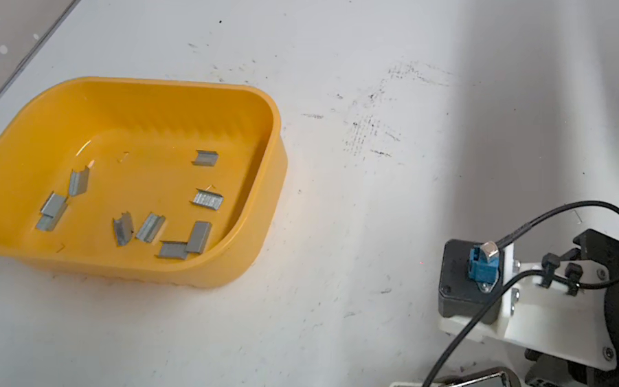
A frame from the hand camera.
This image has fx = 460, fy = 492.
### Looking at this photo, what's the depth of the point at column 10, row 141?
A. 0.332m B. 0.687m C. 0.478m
C

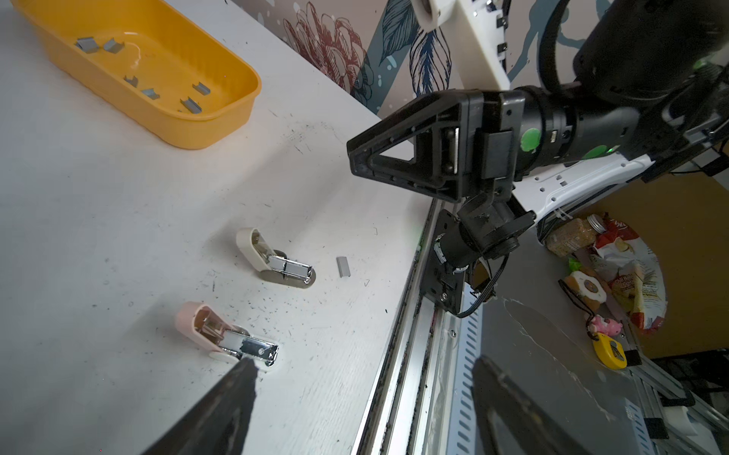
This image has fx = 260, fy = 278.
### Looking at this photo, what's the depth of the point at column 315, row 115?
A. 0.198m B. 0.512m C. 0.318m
B

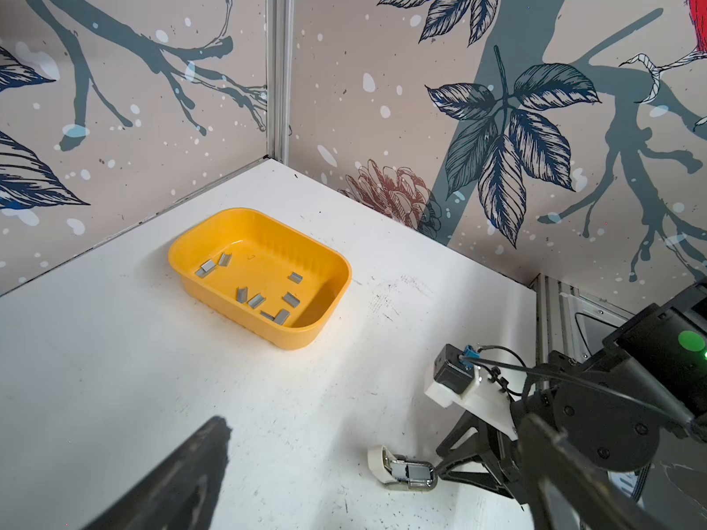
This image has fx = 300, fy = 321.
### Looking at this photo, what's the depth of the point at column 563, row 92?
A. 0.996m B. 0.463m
B

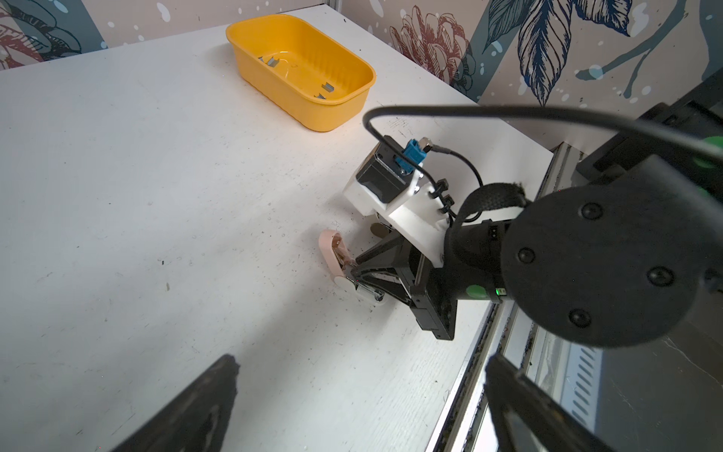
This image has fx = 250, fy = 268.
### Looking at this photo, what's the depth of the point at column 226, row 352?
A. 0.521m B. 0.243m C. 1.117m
B

